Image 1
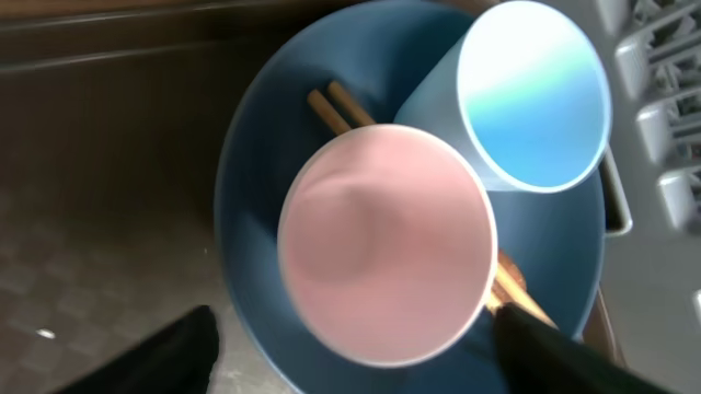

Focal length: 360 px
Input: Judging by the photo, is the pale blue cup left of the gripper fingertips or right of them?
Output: right
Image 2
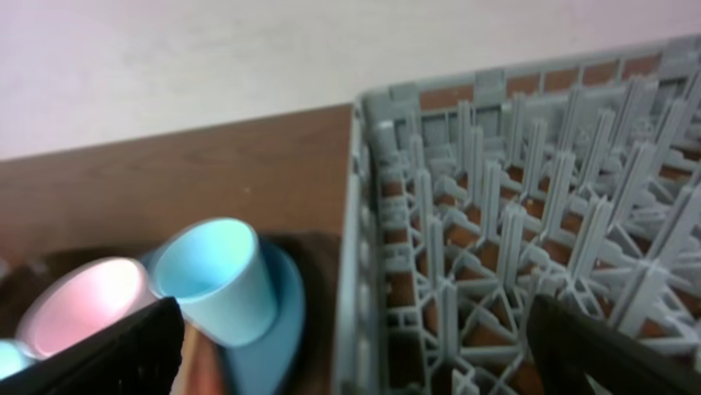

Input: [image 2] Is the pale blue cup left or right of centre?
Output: left
